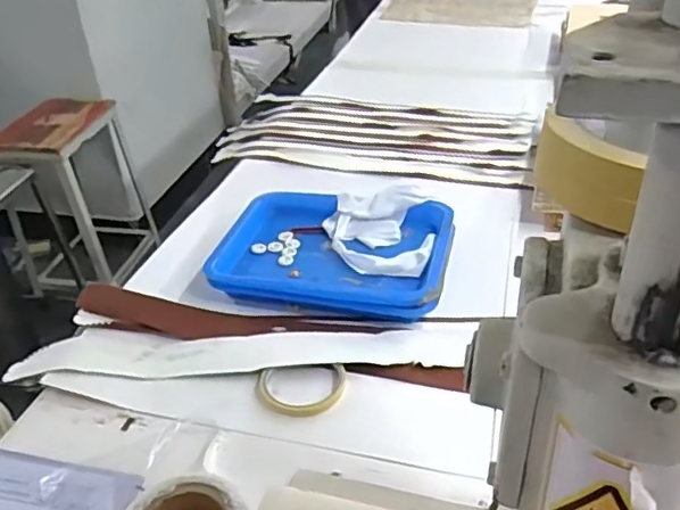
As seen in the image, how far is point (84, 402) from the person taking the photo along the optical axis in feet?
2.115

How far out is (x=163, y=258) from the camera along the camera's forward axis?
0.834 meters

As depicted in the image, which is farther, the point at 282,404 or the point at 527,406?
the point at 282,404

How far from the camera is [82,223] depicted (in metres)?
1.700

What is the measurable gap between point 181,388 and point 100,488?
4.89 inches

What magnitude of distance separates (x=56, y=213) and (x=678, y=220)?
1.706 metres

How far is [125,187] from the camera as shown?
1.937m

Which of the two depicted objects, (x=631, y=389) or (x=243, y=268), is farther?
(x=243, y=268)

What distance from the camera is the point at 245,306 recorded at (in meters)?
0.767

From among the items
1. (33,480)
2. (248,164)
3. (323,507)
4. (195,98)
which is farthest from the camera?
(195,98)

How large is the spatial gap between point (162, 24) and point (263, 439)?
5.693ft

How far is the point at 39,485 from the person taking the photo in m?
0.572

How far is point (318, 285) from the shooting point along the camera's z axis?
0.768 metres

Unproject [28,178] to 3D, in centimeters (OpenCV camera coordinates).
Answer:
(-74.3, -18.3, 154.1)

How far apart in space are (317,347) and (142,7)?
5.167 feet

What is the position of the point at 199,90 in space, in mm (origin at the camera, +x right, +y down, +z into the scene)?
(-493, -577, 2268)

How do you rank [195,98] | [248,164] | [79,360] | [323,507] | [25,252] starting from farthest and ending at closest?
[195,98] > [25,252] > [248,164] > [79,360] > [323,507]

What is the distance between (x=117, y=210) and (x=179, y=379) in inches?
54.80

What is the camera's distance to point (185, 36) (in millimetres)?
2154

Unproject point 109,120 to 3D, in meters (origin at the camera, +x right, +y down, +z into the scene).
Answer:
(-0.635, -0.372, 1.781)

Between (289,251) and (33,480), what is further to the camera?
(289,251)

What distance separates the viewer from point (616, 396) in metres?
0.213

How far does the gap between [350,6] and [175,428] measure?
1.628 meters
